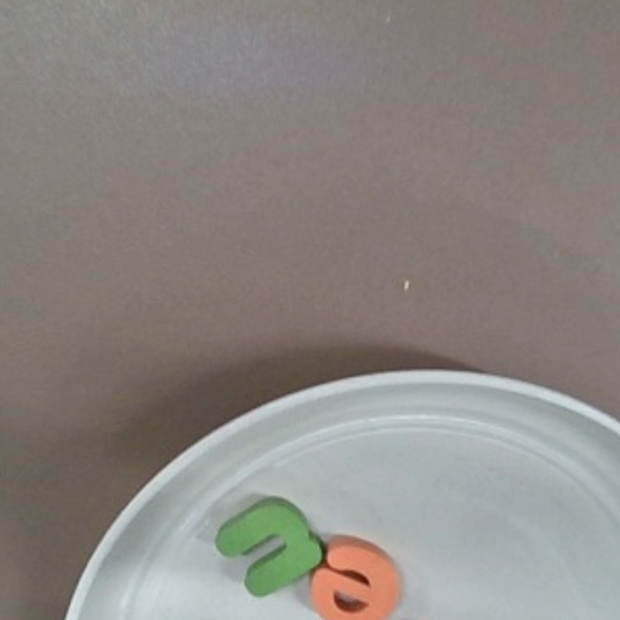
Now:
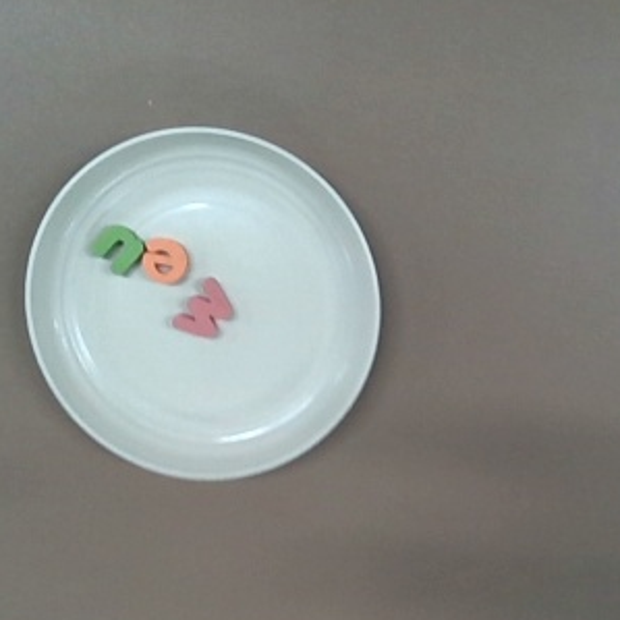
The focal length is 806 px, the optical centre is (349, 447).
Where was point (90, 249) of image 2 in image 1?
[218, 536]
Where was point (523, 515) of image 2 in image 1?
out of view
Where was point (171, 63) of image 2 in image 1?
[475, 217]
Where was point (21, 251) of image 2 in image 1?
[70, 504]
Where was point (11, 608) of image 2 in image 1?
out of view
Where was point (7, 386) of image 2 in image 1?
out of view
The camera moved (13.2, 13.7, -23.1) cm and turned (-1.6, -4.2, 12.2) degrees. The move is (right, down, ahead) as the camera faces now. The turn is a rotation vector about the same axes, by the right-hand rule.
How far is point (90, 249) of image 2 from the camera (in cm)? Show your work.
Same point in image 1: (218, 536)
Lens distortion: small
With the camera's turn undone = (218, 536) rotated by (1.6, 4.2, -12.2) degrees = (297, 532)
Parallax in y = 532 - 249 = 283 px
Pixels from centre = 532 - 447 = 85 px
Depth = (focal length × move down - pixels from centre × move ahead) / parallax = (806 × 13.7 - 85 × (-23.1)) / 283 = (11042.2 - (-1963.5)) / 283 = 13005.7 / 283 = 46.0 cm
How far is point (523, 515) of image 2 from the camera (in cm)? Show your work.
Same point in image 1: out of view, so can't triangulate
Depth ≈ 53.4 cm
